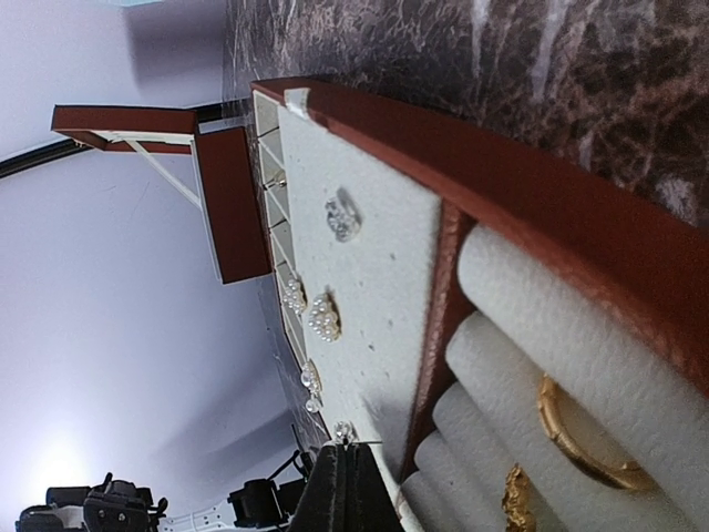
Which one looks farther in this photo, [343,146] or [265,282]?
[265,282]

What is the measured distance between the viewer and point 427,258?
0.051 metres

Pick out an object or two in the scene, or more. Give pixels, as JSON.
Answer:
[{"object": "small silvery stud", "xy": [345, 428]}]

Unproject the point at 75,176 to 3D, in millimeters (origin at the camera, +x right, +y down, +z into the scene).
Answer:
(-589, -198, 676)

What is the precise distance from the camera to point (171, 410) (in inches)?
29.07

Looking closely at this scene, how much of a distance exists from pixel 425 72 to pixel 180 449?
2.947 feet

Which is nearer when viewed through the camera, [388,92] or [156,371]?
[388,92]

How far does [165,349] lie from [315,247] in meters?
0.752

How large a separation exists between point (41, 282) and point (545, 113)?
3.022ft

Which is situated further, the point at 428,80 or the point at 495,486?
the point at 428,80

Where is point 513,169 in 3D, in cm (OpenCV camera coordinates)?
(2.3, -1.3, 4.6)

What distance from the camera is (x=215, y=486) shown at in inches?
30.13

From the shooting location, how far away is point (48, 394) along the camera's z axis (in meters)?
0.648

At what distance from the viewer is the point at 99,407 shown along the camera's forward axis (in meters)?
0.688

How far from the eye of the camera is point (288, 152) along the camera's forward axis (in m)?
0.114

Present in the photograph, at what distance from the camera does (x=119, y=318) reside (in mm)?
708

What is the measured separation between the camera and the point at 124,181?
2.335ft

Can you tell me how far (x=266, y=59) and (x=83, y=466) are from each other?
3.090 feet
